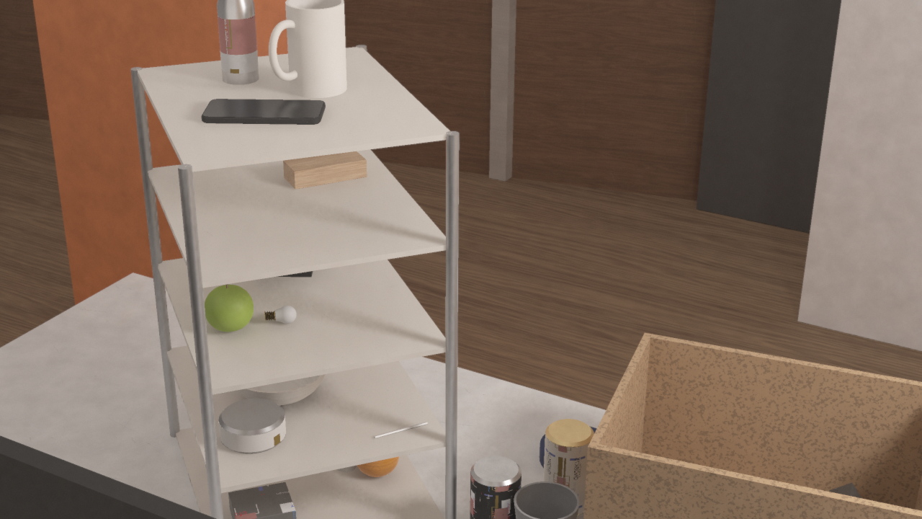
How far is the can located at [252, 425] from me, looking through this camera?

about 166 cm

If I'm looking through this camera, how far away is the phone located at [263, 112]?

about 154 cm

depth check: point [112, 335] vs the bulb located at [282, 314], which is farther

point [112, 335]

